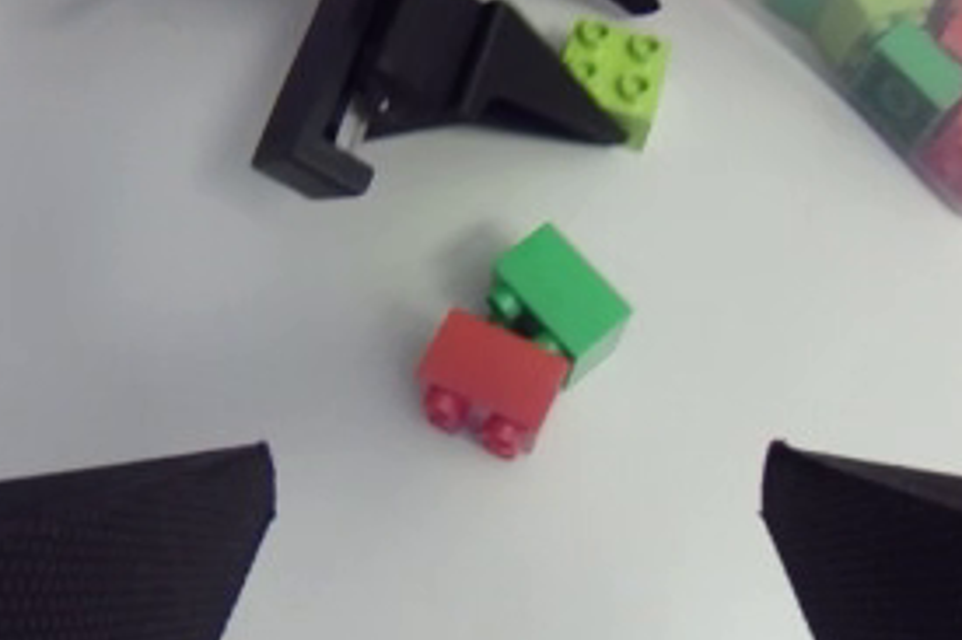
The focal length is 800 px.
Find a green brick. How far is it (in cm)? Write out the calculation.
Location: (561, 299)
Edges: (502, 252), (606, 356)
Apparent size = √((606 - 502)² + (356 - 252)²) = 147 px
True size ≈ 3.6 cm
Distance from the camera = focal length × true size / apparent size = 800 × 3.6 / 147 = 19.6 cm
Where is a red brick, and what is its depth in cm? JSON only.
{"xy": [487, 382], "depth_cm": 18.3}
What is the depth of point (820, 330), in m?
0.225
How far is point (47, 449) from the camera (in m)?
0.198
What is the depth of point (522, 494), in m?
0.203
